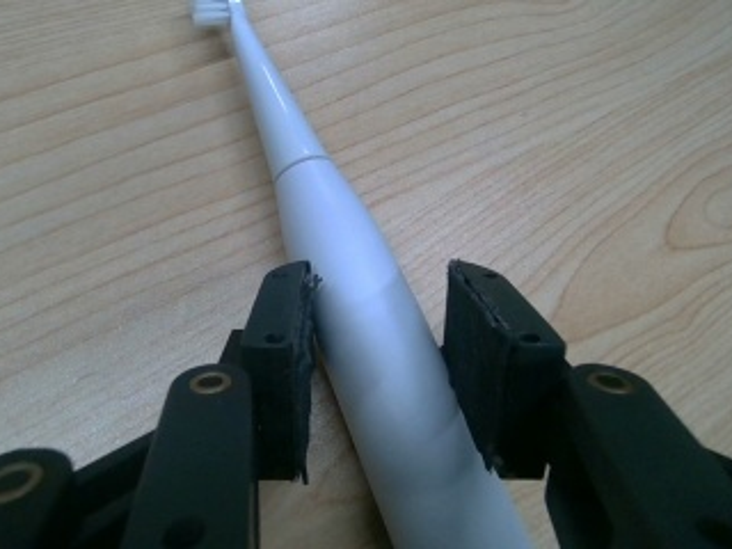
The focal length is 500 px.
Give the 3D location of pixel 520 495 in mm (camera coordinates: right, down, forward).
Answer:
(30, 44, 100)

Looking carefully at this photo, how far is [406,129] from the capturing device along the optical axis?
154 mm

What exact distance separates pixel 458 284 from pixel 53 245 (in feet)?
0.32

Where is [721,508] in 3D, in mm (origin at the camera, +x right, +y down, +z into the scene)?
(35, 23, 51)

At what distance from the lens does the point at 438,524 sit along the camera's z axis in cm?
8.3

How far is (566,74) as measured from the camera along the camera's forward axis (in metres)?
0.18

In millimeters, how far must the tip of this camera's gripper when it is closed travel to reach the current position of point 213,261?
42

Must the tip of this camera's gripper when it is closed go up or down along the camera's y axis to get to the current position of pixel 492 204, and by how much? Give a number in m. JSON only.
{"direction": "up", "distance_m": 0.028}

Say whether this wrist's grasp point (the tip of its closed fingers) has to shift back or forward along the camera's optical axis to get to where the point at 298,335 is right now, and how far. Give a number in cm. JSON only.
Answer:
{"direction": "back", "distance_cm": 3.6}

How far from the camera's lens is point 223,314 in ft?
0.39

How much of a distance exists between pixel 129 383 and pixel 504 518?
82 mm

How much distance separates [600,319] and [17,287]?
15.0 centimetres

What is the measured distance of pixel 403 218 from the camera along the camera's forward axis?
0.463 ft

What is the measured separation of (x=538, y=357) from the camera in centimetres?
7.3

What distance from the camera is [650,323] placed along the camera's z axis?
5.65 inches

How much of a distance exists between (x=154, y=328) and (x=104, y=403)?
0.78 inches

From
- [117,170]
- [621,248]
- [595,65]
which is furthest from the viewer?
[595,65]

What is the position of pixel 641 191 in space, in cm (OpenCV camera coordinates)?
(8.7, -2.6, 16.3)

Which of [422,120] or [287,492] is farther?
[422,120]

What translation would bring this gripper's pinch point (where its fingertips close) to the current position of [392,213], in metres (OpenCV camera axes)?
(0.007, -0.025, 0.027)

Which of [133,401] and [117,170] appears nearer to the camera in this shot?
[133,401]

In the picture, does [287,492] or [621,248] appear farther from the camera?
[621,248]

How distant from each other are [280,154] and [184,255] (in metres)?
0.04

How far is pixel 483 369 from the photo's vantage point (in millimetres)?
81

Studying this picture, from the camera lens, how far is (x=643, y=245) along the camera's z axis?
0.15m

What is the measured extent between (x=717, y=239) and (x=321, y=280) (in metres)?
0.13

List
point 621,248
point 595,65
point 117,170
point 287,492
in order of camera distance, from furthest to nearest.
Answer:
point 595,65 → point 621,248 → point 117,170 → point 287,492
